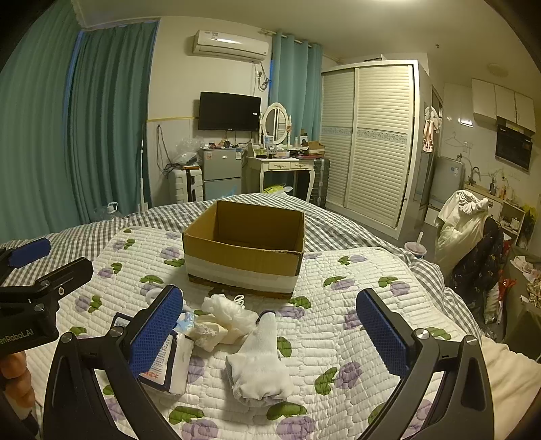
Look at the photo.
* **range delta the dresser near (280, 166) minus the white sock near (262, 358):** 6.5 ft
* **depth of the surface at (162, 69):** 4.9 ft
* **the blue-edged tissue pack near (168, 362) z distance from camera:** 0.6 ft
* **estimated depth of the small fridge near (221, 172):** 6.4 ft
